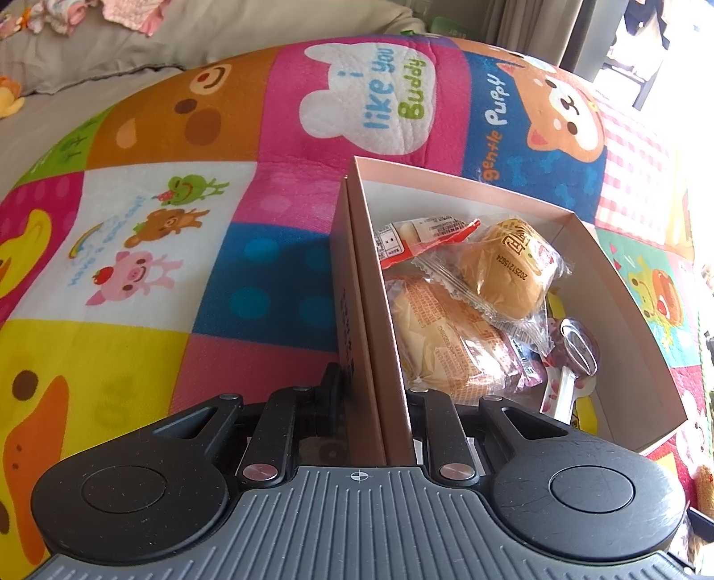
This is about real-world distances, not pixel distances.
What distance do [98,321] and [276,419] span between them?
162 mm

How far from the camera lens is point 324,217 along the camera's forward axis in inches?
9.73

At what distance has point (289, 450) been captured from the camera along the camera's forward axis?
0.07m

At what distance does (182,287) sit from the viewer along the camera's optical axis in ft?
0.61

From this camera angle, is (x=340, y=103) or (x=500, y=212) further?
(x=340, y=103)

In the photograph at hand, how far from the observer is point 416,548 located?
4.1 centimetres

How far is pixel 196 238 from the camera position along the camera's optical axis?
0.22m

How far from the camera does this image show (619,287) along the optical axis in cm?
17.3

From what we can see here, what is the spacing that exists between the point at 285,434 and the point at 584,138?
16.97 inches

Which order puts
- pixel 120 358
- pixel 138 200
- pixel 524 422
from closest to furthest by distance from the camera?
1. pixel 524 422
2. pixel 120 358
3. pixel 138 200

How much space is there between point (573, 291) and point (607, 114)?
0.30 meters

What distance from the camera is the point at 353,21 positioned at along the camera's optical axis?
643 millimetres

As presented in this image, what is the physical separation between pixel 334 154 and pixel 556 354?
251 mm

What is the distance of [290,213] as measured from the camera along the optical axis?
24.4cm

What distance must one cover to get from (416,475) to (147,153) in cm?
34.3

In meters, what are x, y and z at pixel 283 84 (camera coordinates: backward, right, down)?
(-0.267, -0.070, -0.199)

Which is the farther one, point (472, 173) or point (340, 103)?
point (472, 173)

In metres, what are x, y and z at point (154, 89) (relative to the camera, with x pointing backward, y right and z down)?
(-0.259, -0.218, -0.221)

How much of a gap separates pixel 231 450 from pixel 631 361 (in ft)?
0.72

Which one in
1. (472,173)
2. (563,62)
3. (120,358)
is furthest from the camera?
(563,62)

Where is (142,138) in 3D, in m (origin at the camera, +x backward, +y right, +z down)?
(-0.255, -0.214, -0.155)

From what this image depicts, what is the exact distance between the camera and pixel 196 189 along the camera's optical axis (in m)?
0.27

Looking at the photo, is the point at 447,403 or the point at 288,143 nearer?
the point at 447,403
